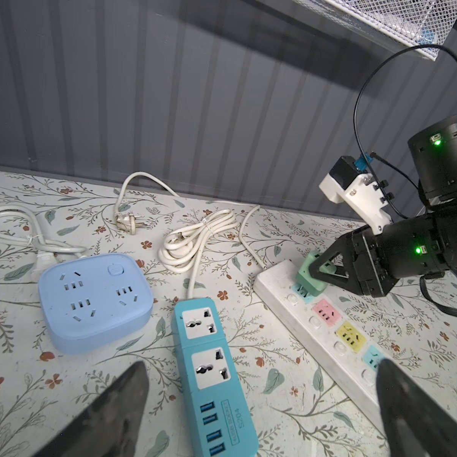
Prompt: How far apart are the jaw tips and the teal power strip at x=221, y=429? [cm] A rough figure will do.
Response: ~18 cm.

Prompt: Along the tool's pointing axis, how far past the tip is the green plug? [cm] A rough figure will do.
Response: ~23 cm.

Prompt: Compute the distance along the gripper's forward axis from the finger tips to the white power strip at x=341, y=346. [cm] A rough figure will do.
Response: ~17 cm.

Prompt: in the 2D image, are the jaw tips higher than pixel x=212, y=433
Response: Yes.

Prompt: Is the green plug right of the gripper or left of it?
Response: Right.

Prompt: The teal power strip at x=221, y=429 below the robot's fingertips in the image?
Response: Yes.

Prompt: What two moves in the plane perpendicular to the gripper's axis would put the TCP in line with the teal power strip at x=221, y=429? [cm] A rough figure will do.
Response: 3 cm left, 16 cm down.

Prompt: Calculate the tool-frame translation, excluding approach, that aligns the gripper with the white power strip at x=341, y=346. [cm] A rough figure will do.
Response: 10 cm right, 18 cm down.

